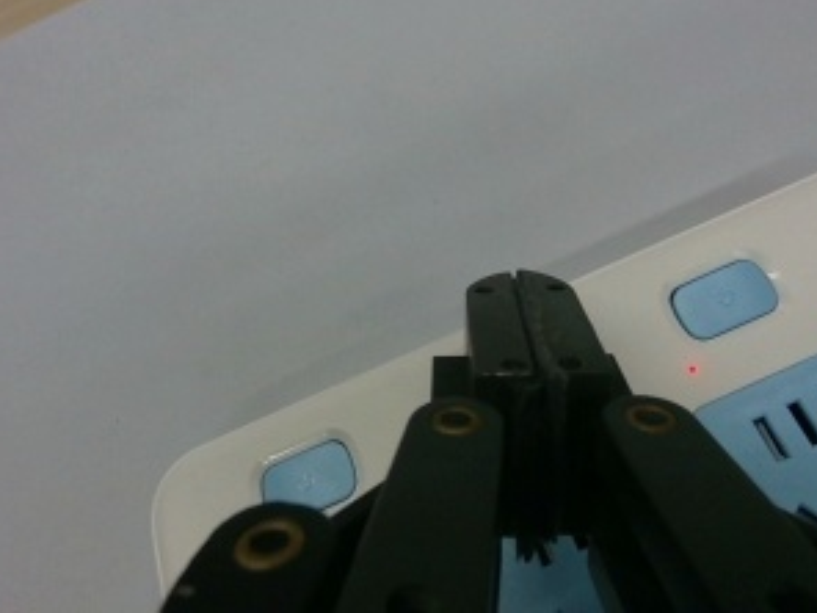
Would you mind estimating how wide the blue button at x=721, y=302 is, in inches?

0.4 inches

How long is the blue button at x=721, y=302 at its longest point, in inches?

0.7 inches

